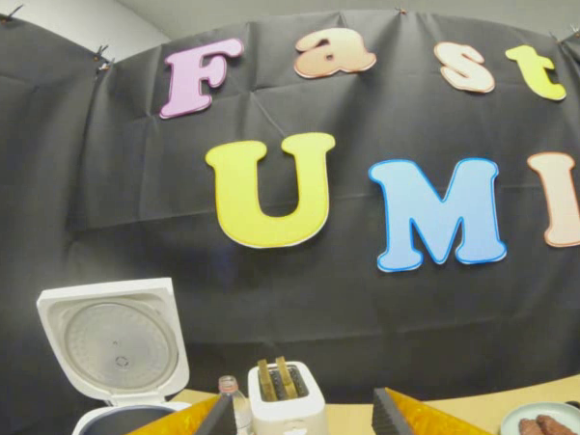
more remote of pixel (221, 34) and pixel (475, 118): Pixel (221, 34).
pixel (447, 223)-pixel (149, 108) closer to camera: Pixel (447, 223).
distance from pixel (149, 108) to pixel (221, 34): 41.5 cm.
distance from pixel (422, 197) to pixel (475, 118): 34.5 cm.
pixel (422, 197) observed depth: 75.1 cm.
